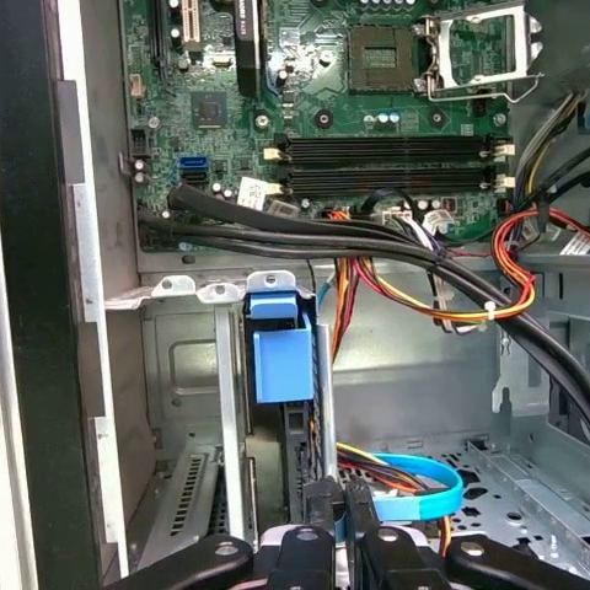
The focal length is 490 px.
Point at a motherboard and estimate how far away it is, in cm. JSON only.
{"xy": [287, 107], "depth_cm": 30.7}
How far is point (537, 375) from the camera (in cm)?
29.7
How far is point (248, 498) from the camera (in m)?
0.187
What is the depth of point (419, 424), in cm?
35.5
